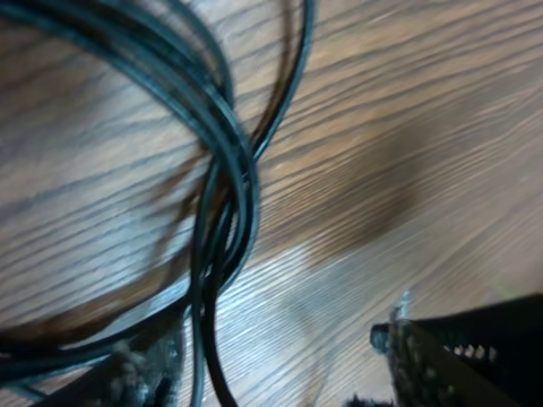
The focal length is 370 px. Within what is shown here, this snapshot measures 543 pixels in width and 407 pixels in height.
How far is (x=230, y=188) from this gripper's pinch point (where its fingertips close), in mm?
74

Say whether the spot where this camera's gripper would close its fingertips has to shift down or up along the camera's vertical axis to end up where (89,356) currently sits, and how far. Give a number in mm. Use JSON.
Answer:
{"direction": "down", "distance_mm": 31}

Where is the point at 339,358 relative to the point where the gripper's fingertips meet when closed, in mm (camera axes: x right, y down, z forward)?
(44, 76, 160)

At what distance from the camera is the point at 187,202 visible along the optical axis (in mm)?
150

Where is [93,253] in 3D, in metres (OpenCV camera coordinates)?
(-0.068, 0.019, 0.144)

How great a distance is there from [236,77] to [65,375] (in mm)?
147

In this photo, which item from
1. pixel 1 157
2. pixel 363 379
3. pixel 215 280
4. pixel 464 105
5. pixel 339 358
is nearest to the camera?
pixel 1 157

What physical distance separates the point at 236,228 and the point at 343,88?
76mm

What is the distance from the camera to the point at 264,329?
0.206 metres

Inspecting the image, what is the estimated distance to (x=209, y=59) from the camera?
12.9cm

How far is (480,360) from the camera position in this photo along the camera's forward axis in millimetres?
159

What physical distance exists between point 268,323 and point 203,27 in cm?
15.2

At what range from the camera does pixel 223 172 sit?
150mm

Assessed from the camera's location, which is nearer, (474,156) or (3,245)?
(3,245)

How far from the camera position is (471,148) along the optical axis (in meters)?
0.212

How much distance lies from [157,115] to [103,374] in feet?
0.296

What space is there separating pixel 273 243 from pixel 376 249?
7.3 centimetres

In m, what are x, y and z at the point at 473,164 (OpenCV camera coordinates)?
(0.126, -0.024, 0.220)

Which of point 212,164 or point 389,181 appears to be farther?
point 389,181

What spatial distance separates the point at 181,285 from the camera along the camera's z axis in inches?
6.61

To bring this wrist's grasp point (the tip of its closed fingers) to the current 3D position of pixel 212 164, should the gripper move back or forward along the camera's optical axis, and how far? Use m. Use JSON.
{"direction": "forward", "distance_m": 0.052}

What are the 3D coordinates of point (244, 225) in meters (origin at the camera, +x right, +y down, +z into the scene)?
(-0.011, 0.009, 0.160)

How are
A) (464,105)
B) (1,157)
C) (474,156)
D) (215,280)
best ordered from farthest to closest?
(474,156), (464,105), (215,280), (1,157)

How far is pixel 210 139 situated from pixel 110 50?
4.3 cm

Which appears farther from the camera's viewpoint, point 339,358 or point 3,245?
point 339,358

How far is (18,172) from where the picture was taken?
0.121 meters

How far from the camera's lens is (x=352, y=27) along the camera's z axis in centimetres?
14.5
